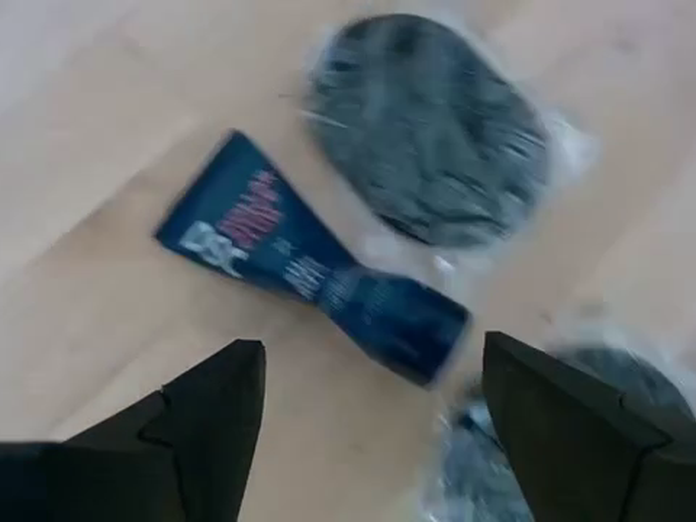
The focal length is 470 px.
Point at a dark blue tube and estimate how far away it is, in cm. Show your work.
Location: (312, 268)
Endpoints: (193, 181), (436, 374)
Size in pixels = √((436 − 193)² + (374 − 181)²) = 310 px
True size ≈ 9.3 cm
Distance = focal length × true size / size in pixels = 470 × 9.3 / 310 = 14.1 cm
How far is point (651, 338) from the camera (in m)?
0.17
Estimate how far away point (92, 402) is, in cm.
14.6
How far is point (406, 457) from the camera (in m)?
0.15
